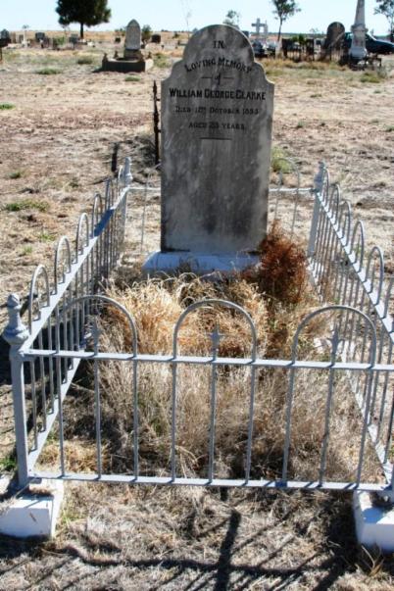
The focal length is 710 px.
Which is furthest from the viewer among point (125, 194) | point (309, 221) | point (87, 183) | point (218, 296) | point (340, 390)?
point (87, 183)

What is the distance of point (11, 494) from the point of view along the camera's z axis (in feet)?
10.4

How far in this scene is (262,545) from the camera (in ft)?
10.3

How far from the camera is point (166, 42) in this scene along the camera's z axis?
172 feet

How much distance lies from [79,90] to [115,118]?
627 centimetres

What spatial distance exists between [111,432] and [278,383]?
1008mm

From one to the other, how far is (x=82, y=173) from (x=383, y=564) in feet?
26.6

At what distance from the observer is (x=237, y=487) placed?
352 cm

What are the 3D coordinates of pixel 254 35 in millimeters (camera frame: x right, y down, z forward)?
(3571, -16176, 44406)

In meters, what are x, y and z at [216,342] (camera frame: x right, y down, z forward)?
(0.08, 0.20, 3.03)

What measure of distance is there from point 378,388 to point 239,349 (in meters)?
0.93

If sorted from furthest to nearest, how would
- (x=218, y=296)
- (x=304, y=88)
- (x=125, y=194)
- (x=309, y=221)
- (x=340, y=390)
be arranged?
(x=304, y=88)
(x=309, y=221)
(x=125, y=194)
(x=218, y=296)
(x=340, y=390)

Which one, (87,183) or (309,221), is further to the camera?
(87,183)

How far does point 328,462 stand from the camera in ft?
11.7

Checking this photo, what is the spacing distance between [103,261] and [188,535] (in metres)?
2.80

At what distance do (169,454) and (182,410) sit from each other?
241 millimetres

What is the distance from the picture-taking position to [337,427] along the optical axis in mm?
3799

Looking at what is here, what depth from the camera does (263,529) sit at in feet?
10.6

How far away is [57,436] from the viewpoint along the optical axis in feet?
12.6

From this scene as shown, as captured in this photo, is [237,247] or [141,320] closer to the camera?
[141,320]

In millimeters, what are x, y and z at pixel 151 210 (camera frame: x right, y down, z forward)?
(-543, -1016, 8492)

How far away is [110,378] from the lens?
13.5ft

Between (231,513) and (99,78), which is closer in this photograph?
(231,513)
